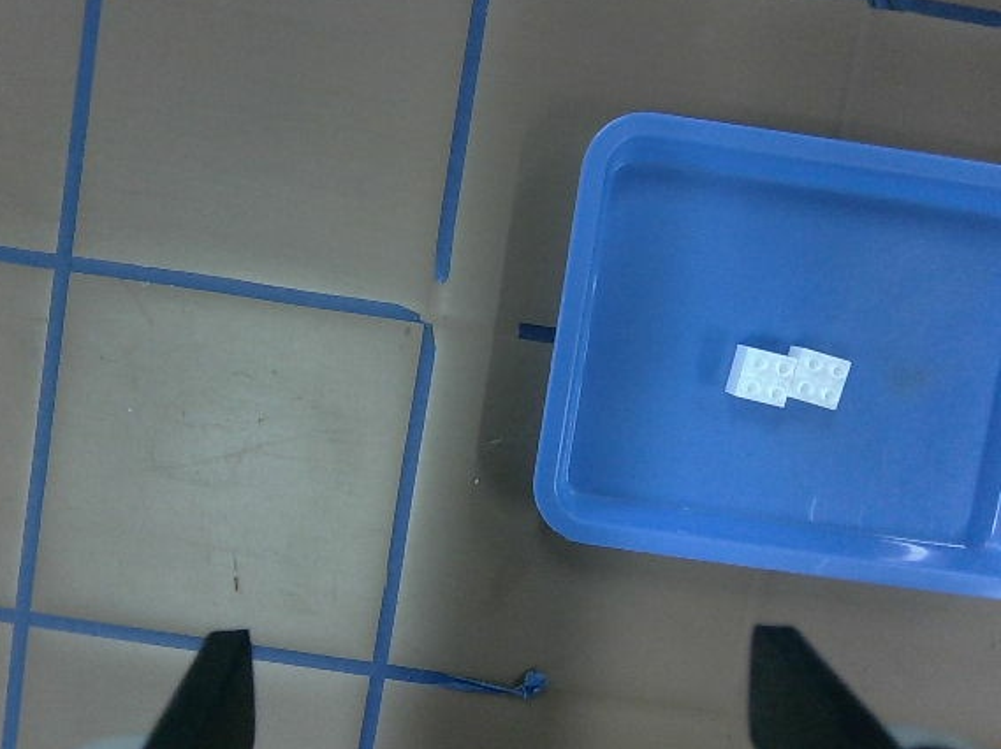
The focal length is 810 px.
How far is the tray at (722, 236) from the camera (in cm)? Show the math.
True size ~ 26.3 cm
Opposite edges: (763, 566), (821, 139)
Size in pixels = sqrt((821 - 763)**2 + (566 - 139)**2) = 431 px
Depth = focal length * true size / size in pixels = 810 * 26.3 / 431 = 49.4 cm
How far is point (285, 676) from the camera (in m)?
0.545
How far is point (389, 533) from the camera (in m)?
0.537
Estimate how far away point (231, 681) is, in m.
0.131
